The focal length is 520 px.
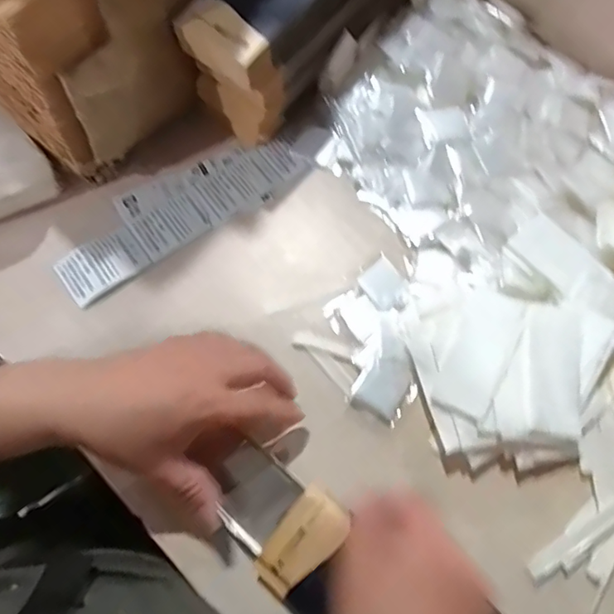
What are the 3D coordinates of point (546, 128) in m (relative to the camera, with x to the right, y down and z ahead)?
(0.241, -0.179, 0.492)

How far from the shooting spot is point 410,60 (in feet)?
1.651

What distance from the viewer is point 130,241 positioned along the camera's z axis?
48.9cm

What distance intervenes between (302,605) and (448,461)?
14.1 cm

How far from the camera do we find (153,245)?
1.602ft

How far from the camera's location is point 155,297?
486 mm

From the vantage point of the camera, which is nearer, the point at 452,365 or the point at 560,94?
the point at 452,365

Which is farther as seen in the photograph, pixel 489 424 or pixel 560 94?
pixel 560 94

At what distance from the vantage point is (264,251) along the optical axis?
0.492m

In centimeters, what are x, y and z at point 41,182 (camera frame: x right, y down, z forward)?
(-24.0, -11.4, 49.2)

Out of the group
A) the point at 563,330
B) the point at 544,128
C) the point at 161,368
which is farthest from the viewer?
the point at 544,128

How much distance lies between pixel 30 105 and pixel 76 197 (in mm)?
101

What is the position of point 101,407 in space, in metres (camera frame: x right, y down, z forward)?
(-0.125, 0.060, 0.340)

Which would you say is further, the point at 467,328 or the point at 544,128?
the point at 544,128

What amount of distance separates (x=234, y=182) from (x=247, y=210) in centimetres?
3.4

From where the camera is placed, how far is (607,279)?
41.2cm

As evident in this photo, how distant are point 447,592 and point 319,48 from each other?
441mm

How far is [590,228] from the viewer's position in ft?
1.474

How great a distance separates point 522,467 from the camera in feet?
1.271

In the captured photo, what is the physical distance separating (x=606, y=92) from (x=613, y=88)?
0.013 metres

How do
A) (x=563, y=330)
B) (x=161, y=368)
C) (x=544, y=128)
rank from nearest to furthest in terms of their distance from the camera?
1. (x=161, y=368)
2. (x=563, y=330)
3. (x=544, y=128)

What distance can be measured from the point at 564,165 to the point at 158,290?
1.319 feet

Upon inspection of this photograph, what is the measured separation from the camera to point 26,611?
0.322 metres
